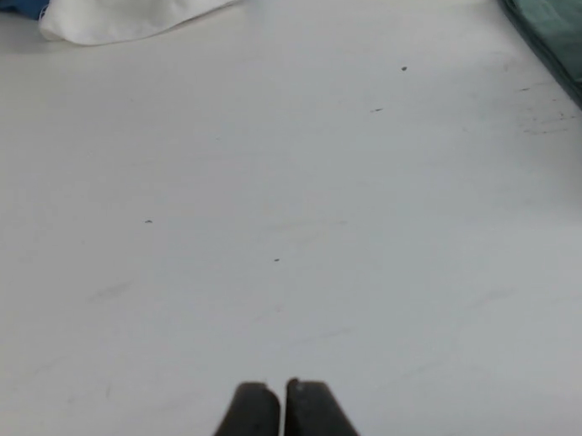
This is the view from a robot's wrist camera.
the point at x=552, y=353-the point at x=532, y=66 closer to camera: The point at x=552, y=353
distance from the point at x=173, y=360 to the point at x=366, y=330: 8cm
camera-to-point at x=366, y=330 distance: 30cm
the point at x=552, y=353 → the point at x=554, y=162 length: 12cm
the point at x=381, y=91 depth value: 44cm
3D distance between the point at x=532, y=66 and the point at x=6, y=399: 33cm
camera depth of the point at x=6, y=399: 29cm
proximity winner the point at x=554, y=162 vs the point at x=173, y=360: The point at x=173, y=360
